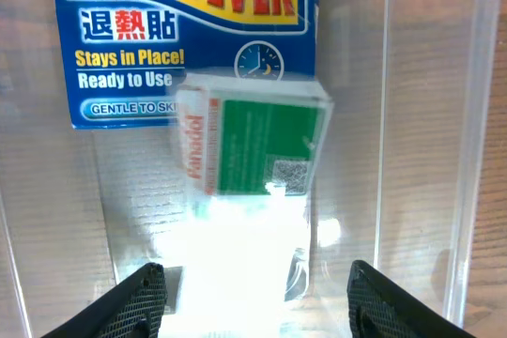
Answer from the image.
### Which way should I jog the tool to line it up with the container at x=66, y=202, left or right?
Left, that's it.

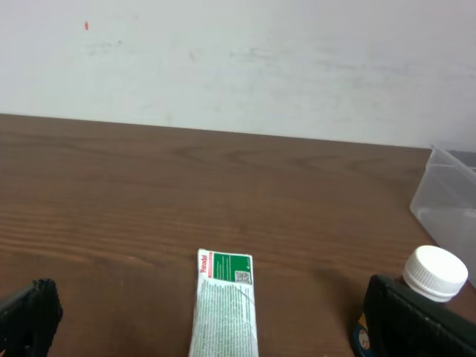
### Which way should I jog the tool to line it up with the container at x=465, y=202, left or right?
Right, that's it.

